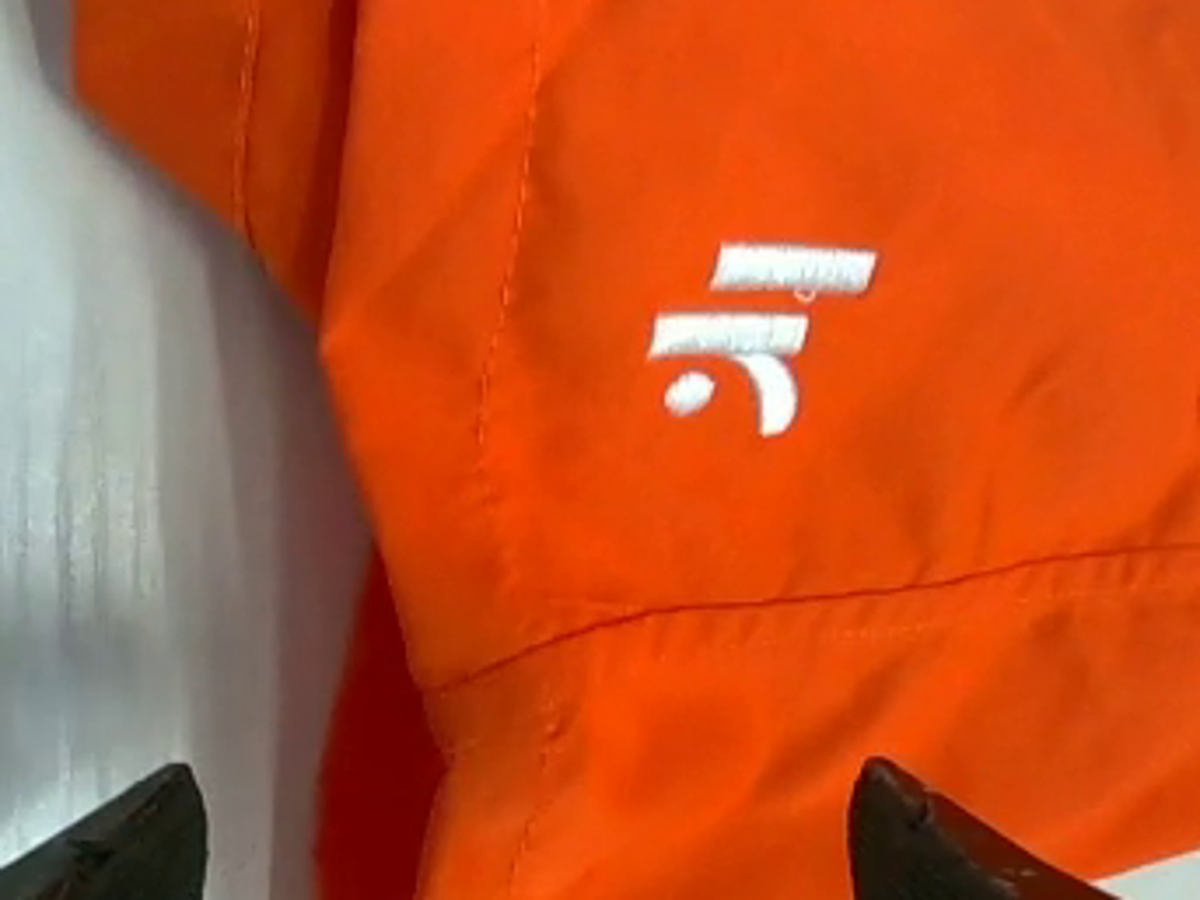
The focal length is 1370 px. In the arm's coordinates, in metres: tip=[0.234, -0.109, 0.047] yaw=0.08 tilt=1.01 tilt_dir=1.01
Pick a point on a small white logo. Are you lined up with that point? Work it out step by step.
Small white logo: at (760, 334)
Where the gripper would land if lowered straight down: (312, 732)
Error right in the image ≈ 0.057 m
Error up in the image ≈ 0.052 m
Image right, in the arm's axes = (cos(yaw), sin(yaw)) = (cos(0.08), sin(0.08)) = (0.997, 0.080)
Image up, in the arm's axes = (-sin(yaw), cos(yaw)) = (-0.080, 0.997)
Move = error right * image right + error up * image up = 0.057 * (0.997, 0.080) + 0.052 * (-0.080, 0.997) = (0.053, 0.056) m
Goal = tip + move = (0.234, -0.109) + (0.053, 0.056) = (0.287, -0.053) m
Length of the move = sqrt(0.053^2 + 0.056^2) = 0.077 m
Lined up (within 0.02 m)? 0.077 >= 0.02, so no
